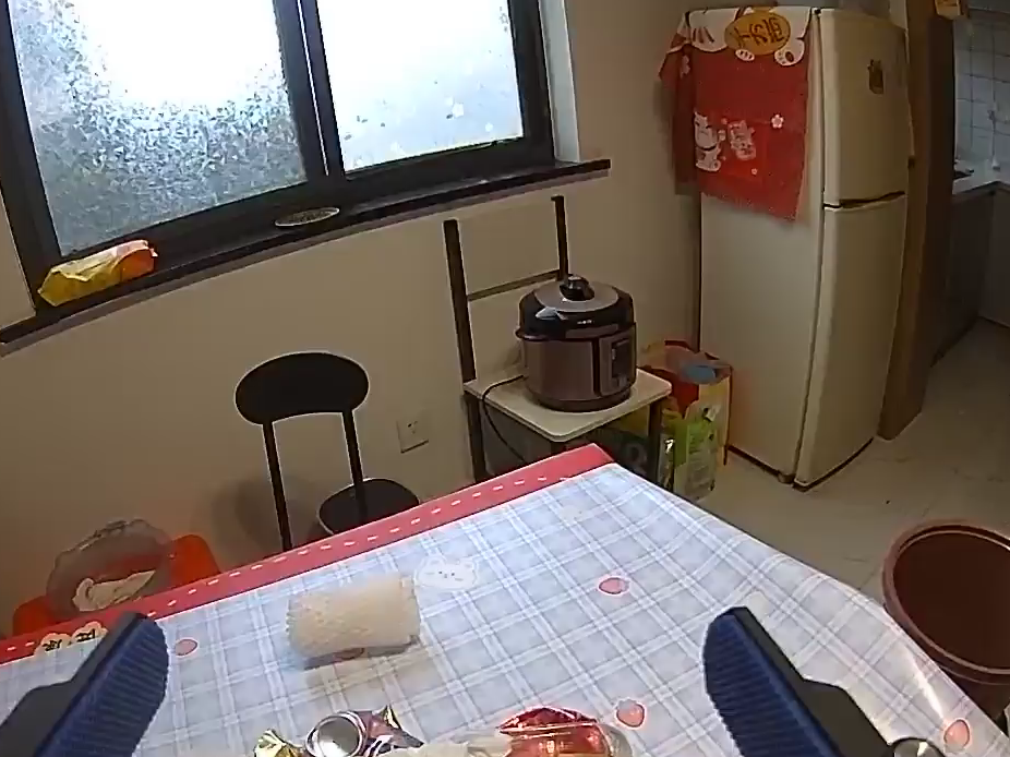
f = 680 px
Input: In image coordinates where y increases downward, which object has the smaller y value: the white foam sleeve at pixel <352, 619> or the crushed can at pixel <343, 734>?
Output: The white foam sleeve
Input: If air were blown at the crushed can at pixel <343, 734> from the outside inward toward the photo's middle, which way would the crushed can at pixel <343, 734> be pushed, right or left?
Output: Right
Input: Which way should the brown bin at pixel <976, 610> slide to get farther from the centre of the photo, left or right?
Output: Right
